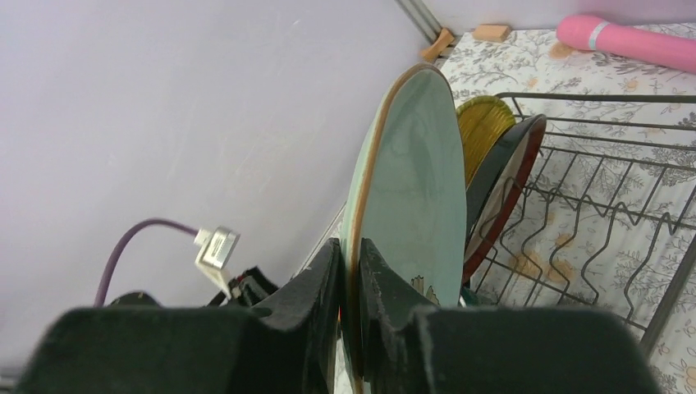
1. The yellow dish located at (484, 124) closer than the point at (229, 322)? Format: JSON
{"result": false}
2. The point at (403, 182) closer than the point at (615, 351)? Format: JSON
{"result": false}
3. The point at (422, 109) closer than the point at (325, 178)? Format: JSON
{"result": true}
4. What's the depth to the point at (20, 119), in centimetres? Format: JSON
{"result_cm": 52.3}
5. Distance of the point at (628, 50) from the lens, in centimetres? Format: JSON
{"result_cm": 45.5}
